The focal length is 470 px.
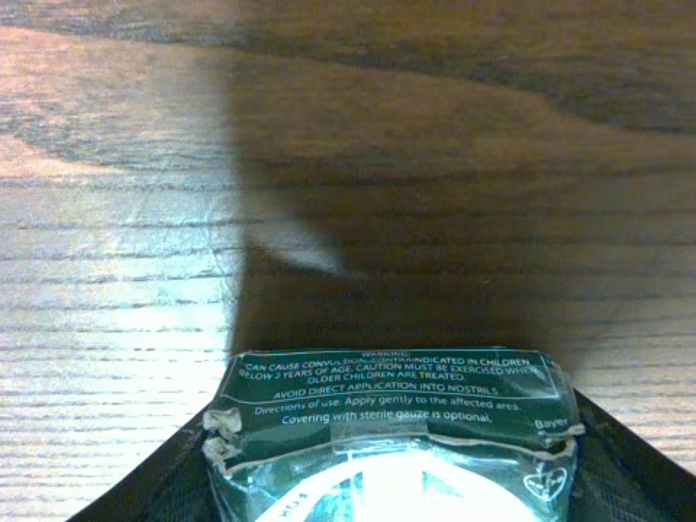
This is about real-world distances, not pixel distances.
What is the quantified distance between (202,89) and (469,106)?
4.2 cm

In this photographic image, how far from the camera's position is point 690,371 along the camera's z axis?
0.294ft

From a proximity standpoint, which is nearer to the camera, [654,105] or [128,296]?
[654,105]

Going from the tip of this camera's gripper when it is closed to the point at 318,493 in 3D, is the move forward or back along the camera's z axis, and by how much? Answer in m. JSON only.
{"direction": "back", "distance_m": 0.022}

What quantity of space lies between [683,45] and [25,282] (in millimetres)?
121

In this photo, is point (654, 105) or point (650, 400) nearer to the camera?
point (654, 105)

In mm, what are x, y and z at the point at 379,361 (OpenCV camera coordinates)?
(6, 18, 83)

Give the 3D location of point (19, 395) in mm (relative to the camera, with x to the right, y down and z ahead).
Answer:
(-72, 30, 107)

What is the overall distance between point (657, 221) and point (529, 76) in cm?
3.4

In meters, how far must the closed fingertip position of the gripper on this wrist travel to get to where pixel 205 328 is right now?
0.04

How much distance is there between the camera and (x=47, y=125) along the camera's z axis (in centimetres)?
8.1

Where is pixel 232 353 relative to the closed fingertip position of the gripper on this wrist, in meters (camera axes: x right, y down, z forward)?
(-0.029, -0.016, 0.003)

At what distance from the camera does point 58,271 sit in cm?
9.3

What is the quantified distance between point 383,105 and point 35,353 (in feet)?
0.29

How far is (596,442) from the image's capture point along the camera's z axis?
7.0 cm

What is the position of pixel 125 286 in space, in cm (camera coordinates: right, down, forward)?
(-4.3, 0.5, 9.3)

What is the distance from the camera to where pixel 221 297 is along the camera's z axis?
0.09 m

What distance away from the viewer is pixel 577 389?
0.308ft

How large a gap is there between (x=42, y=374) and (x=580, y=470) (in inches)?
4.26

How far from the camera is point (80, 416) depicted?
0.357ft

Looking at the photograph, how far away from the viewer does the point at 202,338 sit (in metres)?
0.10

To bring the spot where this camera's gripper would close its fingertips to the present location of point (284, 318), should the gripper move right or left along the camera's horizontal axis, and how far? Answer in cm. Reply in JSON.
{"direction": "left", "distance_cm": 1.8}

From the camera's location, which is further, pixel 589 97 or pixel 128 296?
pixel 128 296

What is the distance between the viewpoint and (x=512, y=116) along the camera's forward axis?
73 millimetres

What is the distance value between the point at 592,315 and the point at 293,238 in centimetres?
5.8
